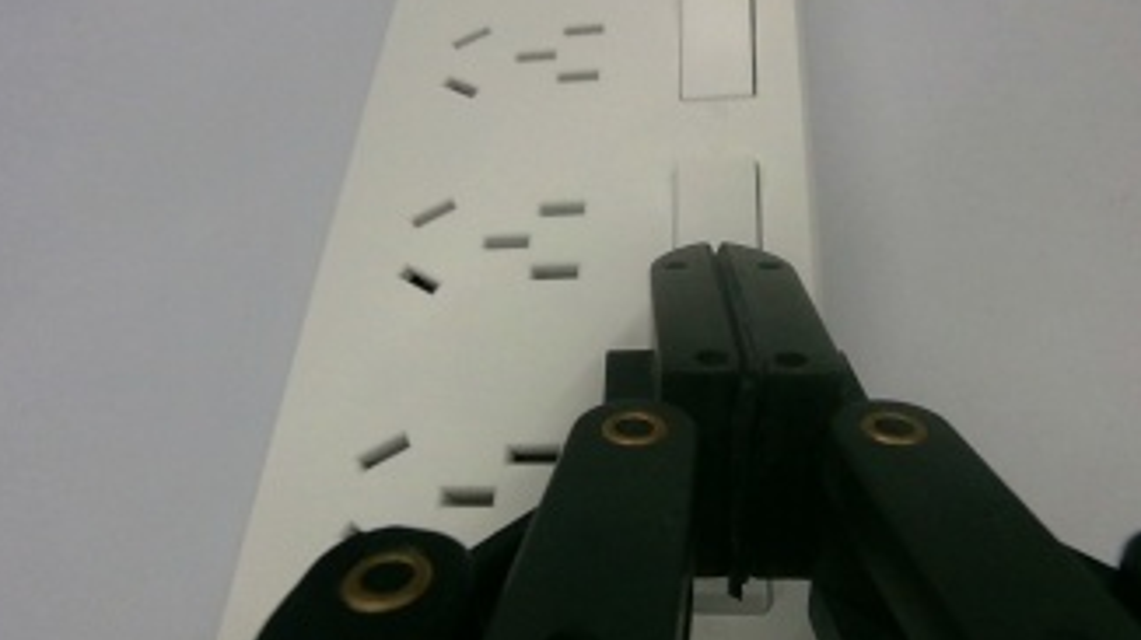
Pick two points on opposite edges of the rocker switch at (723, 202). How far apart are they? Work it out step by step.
True size: about 1.4 cm
Endpoints: (673, 202), (757, 202)
Apparent size = 757 - 673 = 84 px
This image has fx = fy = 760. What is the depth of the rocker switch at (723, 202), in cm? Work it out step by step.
Depth = focal length * true size / apparent size = 760 * 1.4 / 84 = 12.7 cm
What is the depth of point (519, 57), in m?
0.155
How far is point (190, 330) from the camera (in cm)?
16.3
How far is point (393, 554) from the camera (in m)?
0.063
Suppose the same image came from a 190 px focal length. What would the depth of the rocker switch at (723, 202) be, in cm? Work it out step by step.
Depth = focal length * true size / apparent size = 190 * 1.4 / 84 = 3.2 cm
